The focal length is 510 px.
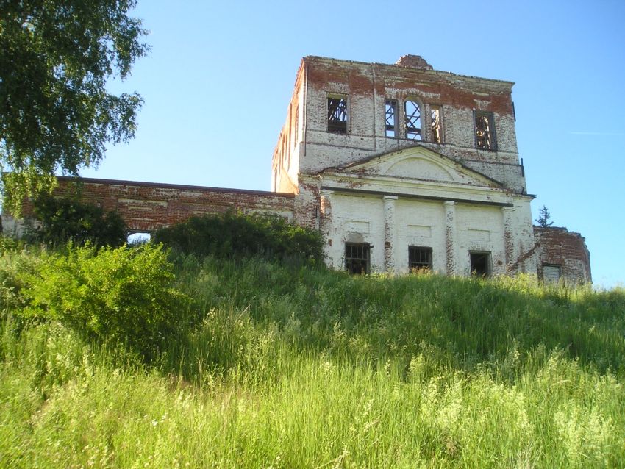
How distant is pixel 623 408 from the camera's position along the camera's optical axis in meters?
5.58

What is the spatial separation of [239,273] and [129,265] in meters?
5.32

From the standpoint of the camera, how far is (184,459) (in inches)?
165

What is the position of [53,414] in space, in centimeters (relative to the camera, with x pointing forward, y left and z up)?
(496, 251, -174)

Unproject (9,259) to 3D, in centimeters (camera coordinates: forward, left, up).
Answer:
(1043, 618, -50)

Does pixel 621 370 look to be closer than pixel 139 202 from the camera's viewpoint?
Yes

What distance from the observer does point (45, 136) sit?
47.2ft

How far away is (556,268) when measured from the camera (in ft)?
78.6

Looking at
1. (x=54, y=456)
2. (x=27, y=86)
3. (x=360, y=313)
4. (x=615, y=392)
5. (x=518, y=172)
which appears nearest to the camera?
(x=54, y=456)

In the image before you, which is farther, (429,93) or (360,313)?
(429,93)

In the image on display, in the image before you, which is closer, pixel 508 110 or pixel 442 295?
pixel 442 295

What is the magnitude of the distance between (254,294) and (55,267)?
3952mm

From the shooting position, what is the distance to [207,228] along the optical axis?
16953 millimetres

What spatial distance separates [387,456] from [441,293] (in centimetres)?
773

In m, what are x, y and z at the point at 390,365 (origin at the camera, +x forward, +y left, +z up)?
(6.68, -1.02, -1.71)

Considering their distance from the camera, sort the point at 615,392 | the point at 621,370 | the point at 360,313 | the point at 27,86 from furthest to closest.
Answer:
the point at 27,86
the point at 360,313
the point at 621,370
the point at 615,392

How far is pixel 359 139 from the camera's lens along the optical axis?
75.8ft

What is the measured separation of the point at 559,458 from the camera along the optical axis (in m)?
4.55

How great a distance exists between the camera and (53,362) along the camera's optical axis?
648cm

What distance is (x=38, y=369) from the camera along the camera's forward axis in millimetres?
6402

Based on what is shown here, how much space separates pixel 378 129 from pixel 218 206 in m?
8.22

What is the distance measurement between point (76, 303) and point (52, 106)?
9385 millimetres

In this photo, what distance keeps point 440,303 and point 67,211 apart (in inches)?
468
